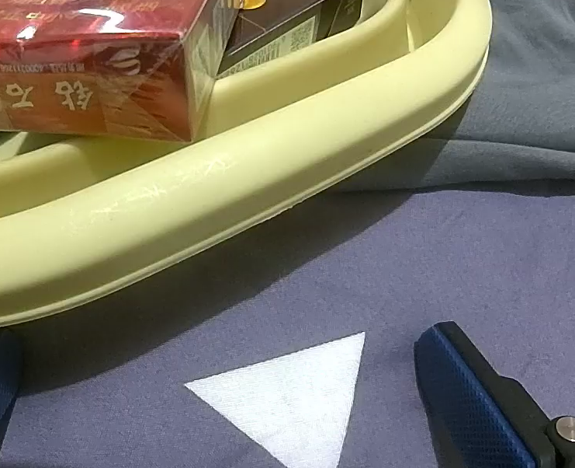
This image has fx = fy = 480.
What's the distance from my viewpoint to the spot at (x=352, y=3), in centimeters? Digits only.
14.8

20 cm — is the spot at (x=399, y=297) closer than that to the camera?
Yes

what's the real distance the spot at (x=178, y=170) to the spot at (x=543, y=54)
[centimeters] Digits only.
19.0

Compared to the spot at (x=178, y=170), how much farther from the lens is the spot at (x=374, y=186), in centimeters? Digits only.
7.1

